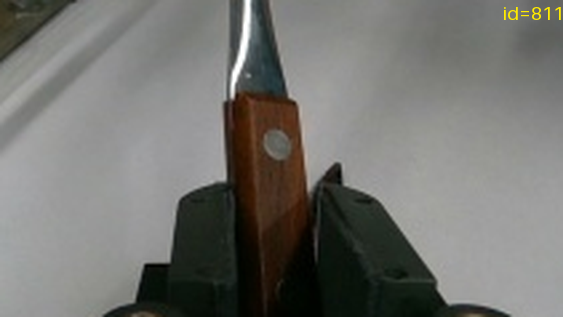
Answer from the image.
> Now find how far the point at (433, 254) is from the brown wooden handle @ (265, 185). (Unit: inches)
4.2 in
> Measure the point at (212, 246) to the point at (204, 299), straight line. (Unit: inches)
0.4 in
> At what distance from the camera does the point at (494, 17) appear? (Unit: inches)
10.8 in
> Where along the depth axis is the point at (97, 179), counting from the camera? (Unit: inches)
7.5 in
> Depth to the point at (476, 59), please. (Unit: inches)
9.9 in
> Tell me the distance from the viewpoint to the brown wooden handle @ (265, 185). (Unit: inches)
3.8 in
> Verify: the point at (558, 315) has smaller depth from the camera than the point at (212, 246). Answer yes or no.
No
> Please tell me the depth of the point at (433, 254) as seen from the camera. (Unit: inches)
7.4 in
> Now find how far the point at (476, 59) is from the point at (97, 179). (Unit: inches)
6.4 in
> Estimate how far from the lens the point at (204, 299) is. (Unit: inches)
2.8 in
